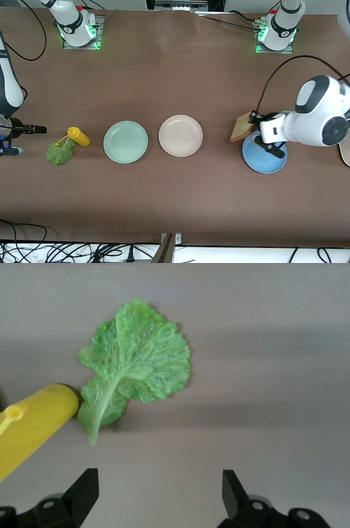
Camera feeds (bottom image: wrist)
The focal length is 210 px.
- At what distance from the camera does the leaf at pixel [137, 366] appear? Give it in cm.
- That's 23.9 cm.
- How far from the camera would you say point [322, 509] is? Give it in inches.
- Its depth is about 13.4 in.
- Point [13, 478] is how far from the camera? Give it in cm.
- It's roughly 34.1 cm from the lens.
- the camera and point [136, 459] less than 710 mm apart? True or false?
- True
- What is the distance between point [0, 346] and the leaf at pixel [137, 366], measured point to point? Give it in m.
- It's about 0.174 m.
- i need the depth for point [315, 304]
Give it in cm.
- Point [315, 304] sits about 22.4 cm away.
